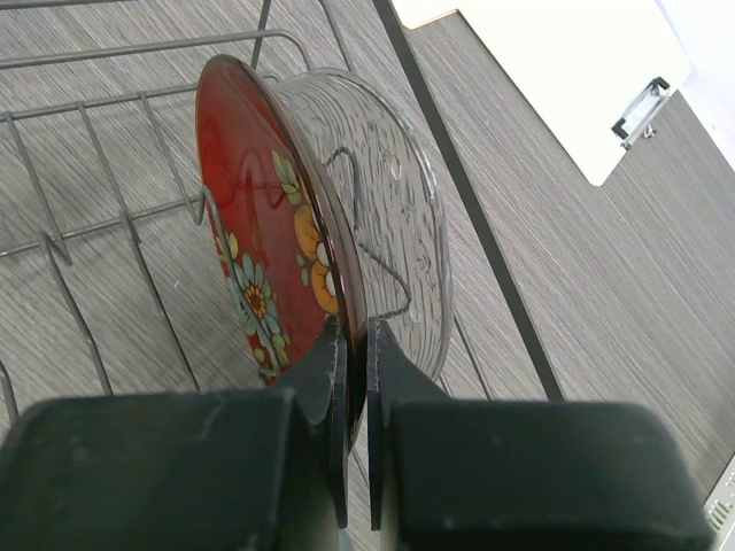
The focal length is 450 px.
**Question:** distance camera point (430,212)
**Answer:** 16 cm

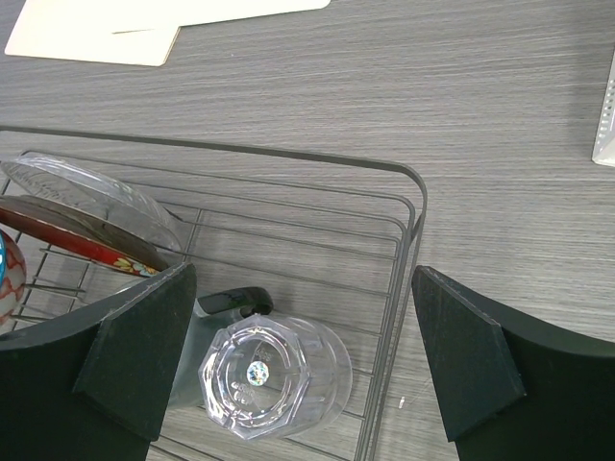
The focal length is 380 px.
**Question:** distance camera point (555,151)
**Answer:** 31 cm

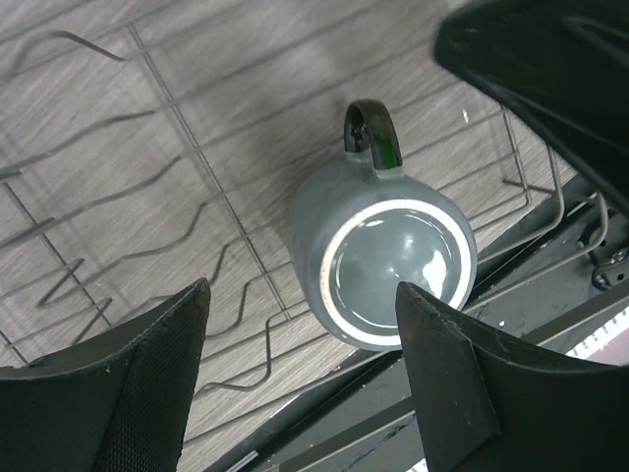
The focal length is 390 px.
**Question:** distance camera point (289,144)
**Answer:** 26 cm

